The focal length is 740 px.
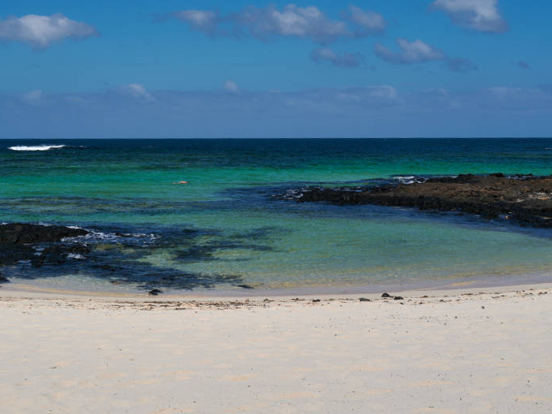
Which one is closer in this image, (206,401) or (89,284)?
(206,401)

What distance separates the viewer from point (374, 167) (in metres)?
58.8

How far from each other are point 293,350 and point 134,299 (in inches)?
202

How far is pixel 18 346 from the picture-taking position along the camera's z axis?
805 centimetres

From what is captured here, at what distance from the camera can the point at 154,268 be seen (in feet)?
51.0

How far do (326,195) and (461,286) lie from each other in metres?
17.8

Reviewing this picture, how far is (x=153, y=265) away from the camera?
1591 centimetres

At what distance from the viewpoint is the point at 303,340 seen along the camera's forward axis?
8477mm

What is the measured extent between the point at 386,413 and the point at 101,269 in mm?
10310

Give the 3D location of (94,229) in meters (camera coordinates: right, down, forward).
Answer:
(-5.27, 0.66, 21.04)

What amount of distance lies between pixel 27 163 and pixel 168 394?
6254 cm

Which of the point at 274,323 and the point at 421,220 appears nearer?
the point at 274,323

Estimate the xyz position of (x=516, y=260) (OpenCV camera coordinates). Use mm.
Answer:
(5257, 1183, 16906)

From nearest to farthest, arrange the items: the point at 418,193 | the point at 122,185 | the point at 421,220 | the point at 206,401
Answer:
1. the point at 206,401
2. the point at 421,220
3. the point at 418,193
4. the point at 122,185

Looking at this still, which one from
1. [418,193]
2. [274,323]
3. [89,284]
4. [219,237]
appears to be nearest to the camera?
[274,323]

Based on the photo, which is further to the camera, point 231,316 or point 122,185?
point 122,185

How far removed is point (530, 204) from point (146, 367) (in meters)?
22.2

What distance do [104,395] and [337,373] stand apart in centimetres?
220

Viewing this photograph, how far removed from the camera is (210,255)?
17.4 meters

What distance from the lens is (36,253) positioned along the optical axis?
54.8 ft

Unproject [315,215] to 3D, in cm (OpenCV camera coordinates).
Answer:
(133, 30, 2556)

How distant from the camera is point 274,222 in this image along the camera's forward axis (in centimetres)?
2345

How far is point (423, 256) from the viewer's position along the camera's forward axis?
17282 mm
